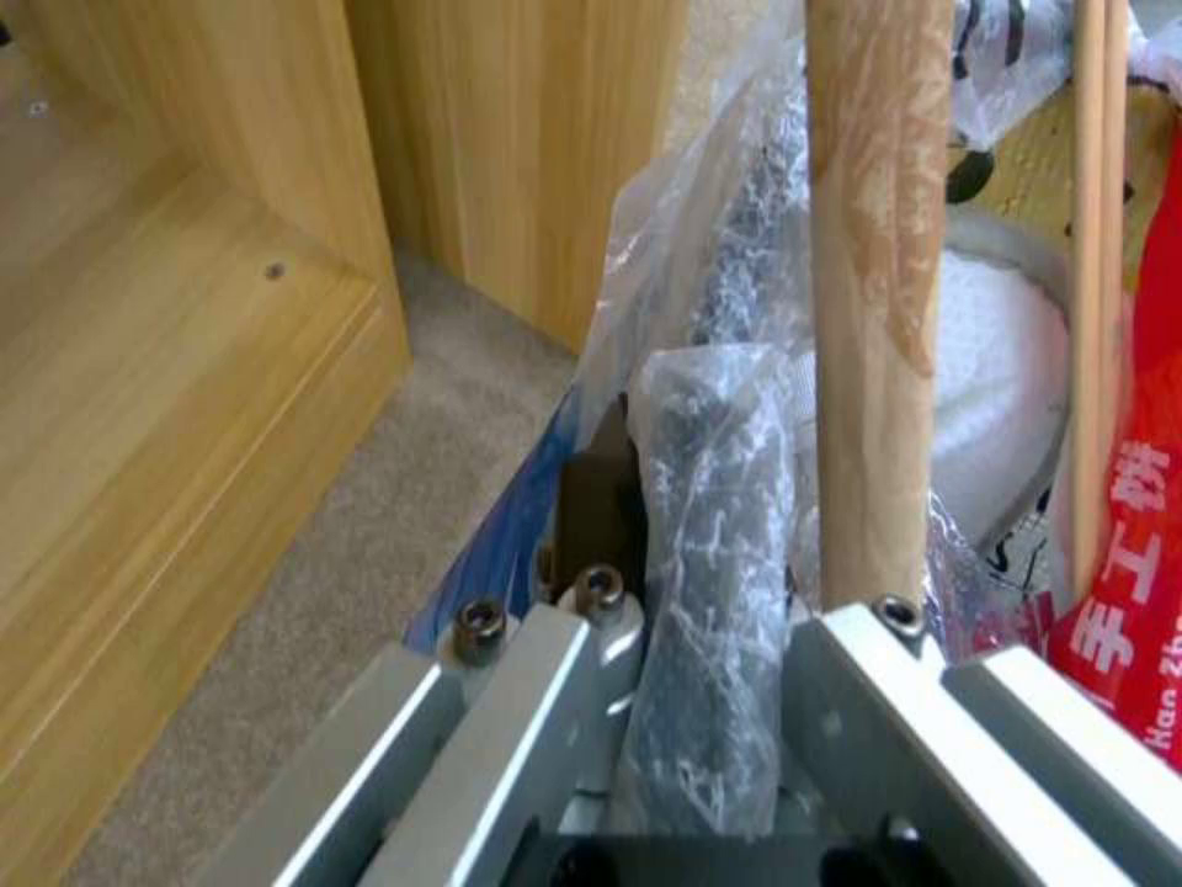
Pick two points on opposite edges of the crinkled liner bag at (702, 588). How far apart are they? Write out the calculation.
Actual size ~ 2.1 cm
Opposite edges: (646, 586), (784, 592)
Size in the image = sqrt((784 - 646)**2 + (592 - 586)**2) = 138 px
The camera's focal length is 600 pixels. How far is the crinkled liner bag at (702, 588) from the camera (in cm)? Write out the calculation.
Distance = focal length * actual size / size in the image = 600 * 2.1 / 138 = 9.1 cm
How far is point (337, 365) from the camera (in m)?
0.437
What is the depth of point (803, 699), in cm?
9.0
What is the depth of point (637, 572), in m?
0.107
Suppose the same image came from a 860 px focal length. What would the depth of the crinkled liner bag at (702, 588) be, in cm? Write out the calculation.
Distance = focal length * actual size / size in the image = 860 * 2.1 / 138 = 13.1 cm
